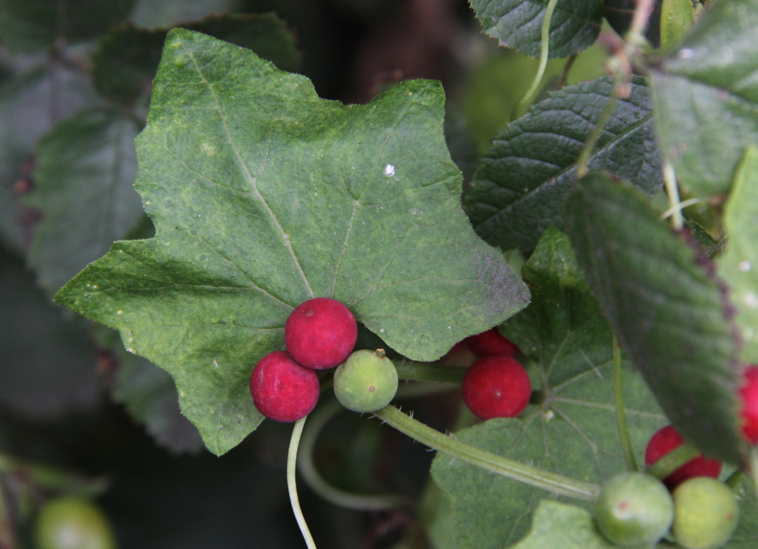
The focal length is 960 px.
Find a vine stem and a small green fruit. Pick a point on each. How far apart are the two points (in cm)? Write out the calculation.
Vine stem: pixel (487, 458), depth ~ 10.3 cm
Small green fruit: pixel (365, 381), depth ~ 10.3 cm
Difference in the image plane ~ 1.5 cm
Depth difference = 10.3 - 10.3 = 0.0 cm
Straight-line distance = sqrt(difference in the image plane**2 + depth difference**2) = sqrt(1.5**2 + 0.0**2) = 1.5 cm
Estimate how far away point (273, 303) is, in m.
0.11
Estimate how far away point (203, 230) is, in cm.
11.0
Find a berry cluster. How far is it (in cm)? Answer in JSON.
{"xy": [315, 352], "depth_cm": 10.3}
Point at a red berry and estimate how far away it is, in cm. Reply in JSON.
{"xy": [685, 470], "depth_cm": 9.7}
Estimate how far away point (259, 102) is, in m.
0.11
